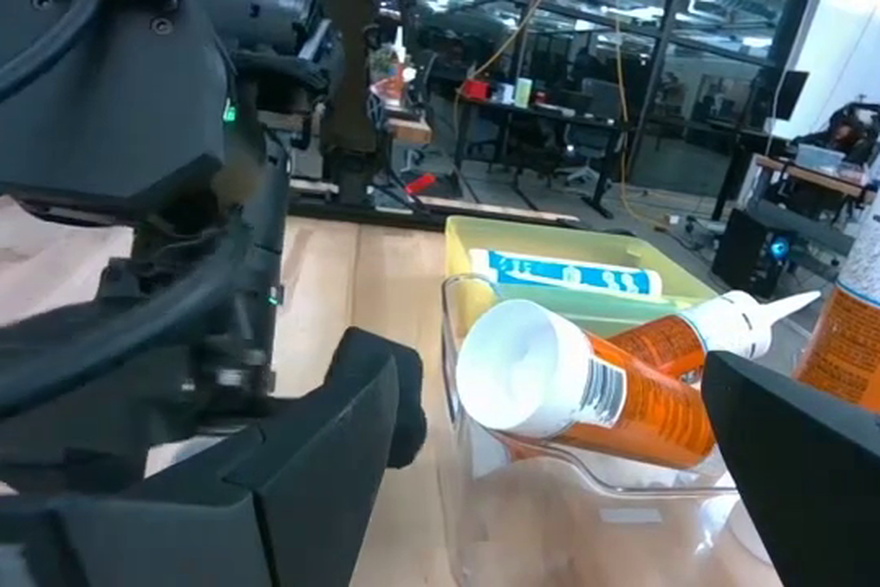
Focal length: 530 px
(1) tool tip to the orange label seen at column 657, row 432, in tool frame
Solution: Right by 5.1 cm / down by 8.2 cm / forward by 9.4 cm.
